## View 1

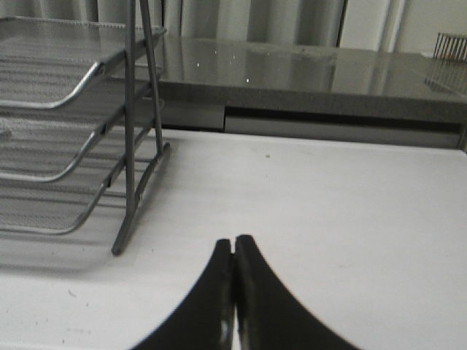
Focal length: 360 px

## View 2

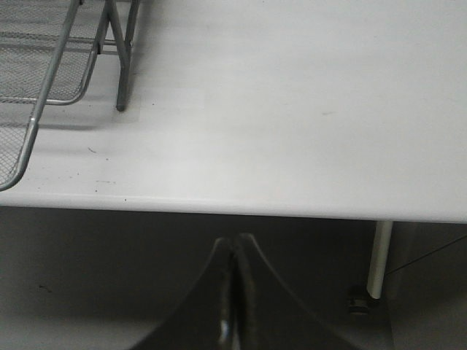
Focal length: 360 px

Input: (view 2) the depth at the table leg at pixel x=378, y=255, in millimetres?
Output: I'd say 725 millimeters.
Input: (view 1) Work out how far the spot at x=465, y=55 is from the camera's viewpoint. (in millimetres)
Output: Maybe 1067 millimeters.
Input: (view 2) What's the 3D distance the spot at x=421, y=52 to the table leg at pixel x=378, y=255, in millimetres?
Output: Estimated: 412 millimeters.
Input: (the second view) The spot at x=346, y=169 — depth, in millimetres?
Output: Approximately 396 millimeters.
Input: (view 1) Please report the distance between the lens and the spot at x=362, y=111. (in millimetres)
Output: Its depth is about 653 millimeters.
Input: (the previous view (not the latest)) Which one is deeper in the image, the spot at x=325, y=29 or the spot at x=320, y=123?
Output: Probably the spot at x=325, y=29.
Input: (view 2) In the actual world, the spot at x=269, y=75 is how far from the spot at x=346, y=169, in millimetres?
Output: Roughly 152 millimeters in a straight line.
